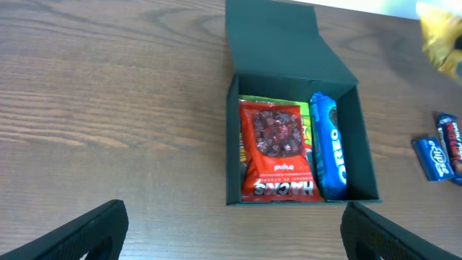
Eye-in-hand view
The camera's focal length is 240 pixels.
Query: Which way should the camera pan to bring the yellow packet @ (x=440, y=22) to the centre of the view, right or left?
Result: Right.
Query: Which side edge of the image is the blue packet @ (x=330, y=170) not close to, right or left?
Result: Left.
Query: If the blue packet @ (x=330, y=170) were packed so it is in the same image column as the yellow packet @ (x=440, y=22), would that mean pushing it right?
Result: Yes.
